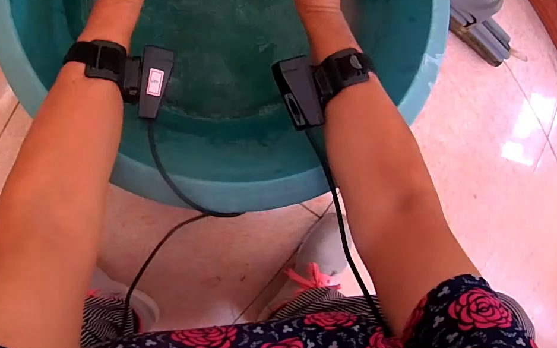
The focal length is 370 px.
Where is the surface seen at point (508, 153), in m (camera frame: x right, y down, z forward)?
(0.554, -0.028, 0.743)

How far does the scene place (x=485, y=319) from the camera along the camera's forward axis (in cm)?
19.8

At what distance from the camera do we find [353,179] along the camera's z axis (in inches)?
13.47

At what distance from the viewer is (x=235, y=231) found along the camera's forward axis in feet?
1.886

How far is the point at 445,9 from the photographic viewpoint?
397mm

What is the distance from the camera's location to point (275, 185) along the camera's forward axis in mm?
374

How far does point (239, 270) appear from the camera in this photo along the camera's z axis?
23.35 inches

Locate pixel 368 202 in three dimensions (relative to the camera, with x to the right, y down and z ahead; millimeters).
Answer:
(83, 27, 330)

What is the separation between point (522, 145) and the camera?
2.487 feet

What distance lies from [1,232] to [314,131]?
11.45 inches

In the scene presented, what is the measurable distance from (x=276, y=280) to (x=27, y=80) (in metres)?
0.496

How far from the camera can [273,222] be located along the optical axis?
23.25 inches

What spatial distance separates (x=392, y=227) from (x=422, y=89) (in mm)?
188

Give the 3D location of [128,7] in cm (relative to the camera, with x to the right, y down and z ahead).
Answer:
(-13.0, -15.0, 28.4)

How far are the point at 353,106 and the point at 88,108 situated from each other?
238mm

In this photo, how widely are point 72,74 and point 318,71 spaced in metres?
0.228

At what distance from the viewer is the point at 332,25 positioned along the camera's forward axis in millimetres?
342
